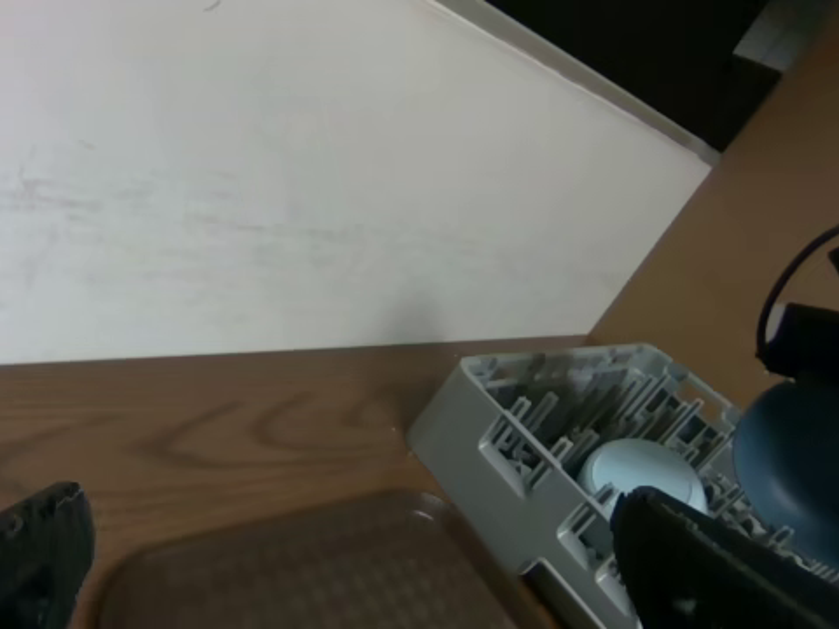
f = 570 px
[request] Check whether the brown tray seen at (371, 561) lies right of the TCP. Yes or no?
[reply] yes
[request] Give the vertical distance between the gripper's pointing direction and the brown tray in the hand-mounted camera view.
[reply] down by 28.5 cm
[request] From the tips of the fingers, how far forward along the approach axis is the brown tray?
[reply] 23.2 cm
